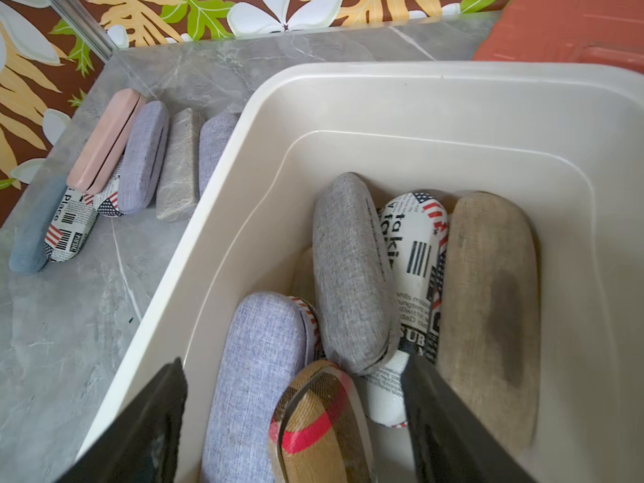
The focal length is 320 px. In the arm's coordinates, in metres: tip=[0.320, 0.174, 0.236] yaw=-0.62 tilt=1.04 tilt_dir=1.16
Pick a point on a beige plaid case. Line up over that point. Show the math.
Beige plaid case: pixel (316, 428)
Where the gripper would land: (345, 392)
Error right in the image ~ -0.014 m
Error up in the image ~ -0.016 m
Image right, in the arm's axes = (cos(yaw), sin(yaw)) = (cos(-0.62), sin(-0.62)) = (0.814, -0.581)
Image up, in the arm's axes = (-sin(yaw), cos(yaw)) = (0.581, 0.814)
Move = error right * image right + error up * image up = -0.014 * (0.814, -0.581) + (-0.016) * (0.581, 0.814) = (-0.021, -0.005) m
Goal = tip + move = (0.320, 0.174) + (-0.021, -0.005) = (0.299, 0.169) m
Distance to move = sqrt((-0.021)**2 + (-0.005)**2) = 0.022 m
Lined up to begin with (within 0.02 m)? 0.022 >= 0.02, so no
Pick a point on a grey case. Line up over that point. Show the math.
Grey case: pixel (351, 272)
Where the gripper would land: (345, 392)
Error right in the image ~ 0.008 m
Error up in the image ~ 0.066 m
Image right, in the arm's axes = (cos(yaw), sin(yaw)) = (cos(-0.62), sin(-0.62)) = (0.814, -0.581)
Image up, in the arm's axes = (-sin(yaw), cos(yaw)) = (0.581, 0.814)
Move = error right * image right + error up * image up = 0.008 * (0.814, -0.581) + 0.066 * (0.581, 0.814) = (0.045, 0.049) m
Goal = tip + move = (0.320, 0.174) + (0.045, 0.049) = (0.365, 0.223) m
Distance to move = sqrt(0.045**2 + 0.049**2) = 0.067 m
Lined up to begin with (within 0.02 m)? 0.067 >= 0.02, so no
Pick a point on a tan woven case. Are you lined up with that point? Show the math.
Tan woven case: pixel (488, 310)
Where the gripper would land: (345, 392)
Error right in the image ~ 0.088 m
Error up in the image ~ 0.043 m
Image right, in the arm's axes = (cos(yaw), sin(yaw)) = (cos(-0.62), sin(-0.62)) = (0.814, -0.581)
Image up, in the arm's axes = (-sin(yaw), cos(yaw)) = (0.581, 0.814)
Move = error right * image right + error up * image up = 0.088 * (0.814, -0.581) + 0.043 * (0.581, 0.814) = (0.097, -0.016) m
Goal = tip + move = (0.320, 0.174) + (0.097, -0.016) = (0.417, 0.158) m
Distance to move = sqrt(0.097**2 + (-0.016)**2) = 0.098 m
Lined up (within 0.02 m)? 0.098 >= 0.02, so no
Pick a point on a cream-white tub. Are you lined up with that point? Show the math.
Cream-white tub: pixel (469, 76)
Where the gripper would land: (345, 392)
Error right in the image ~ 0.092 m
Error up in the image ~ 0.143 m
Image right, in the arm's axes = (cos(yaw), sin(yaw)) = (cos(-0.62), sin(-0.62)) = (0.814, -0.581)
Image up, in the arm's axes = (-sin(yaw), cos(yaw)) = (0.581, 0.814)
Move = error right * image right + error up * image up = 0.092 * (0.814, -0.581) + 0.143 * (0.581, 0.814) = (0.158, 0.063) m
Goal = tip + move = (0.320, 0.174) + (0.158, 0.063) = (0.478, 0.237) m
Distance to move = sqrt(0.158**2 + 0.063**2) = 0.170 m
Lined up (within 0.02 m)? 0.170 >= 0.02, so no
